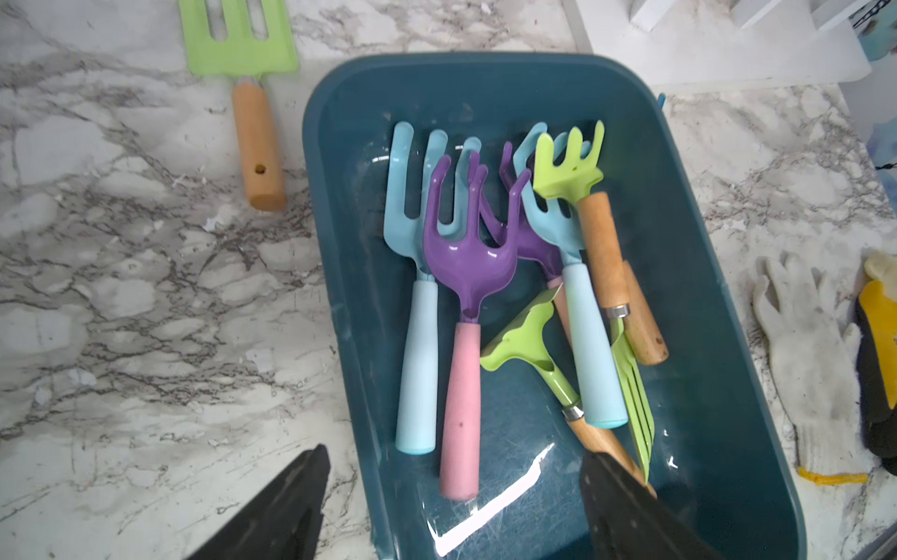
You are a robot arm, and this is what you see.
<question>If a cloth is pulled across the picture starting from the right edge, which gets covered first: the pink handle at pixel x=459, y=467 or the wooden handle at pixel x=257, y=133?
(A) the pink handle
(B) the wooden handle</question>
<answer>(A)</answer>
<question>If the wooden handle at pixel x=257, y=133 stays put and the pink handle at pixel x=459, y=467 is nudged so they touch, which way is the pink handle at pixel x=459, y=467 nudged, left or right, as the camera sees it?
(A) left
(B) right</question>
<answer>(A)</answer>
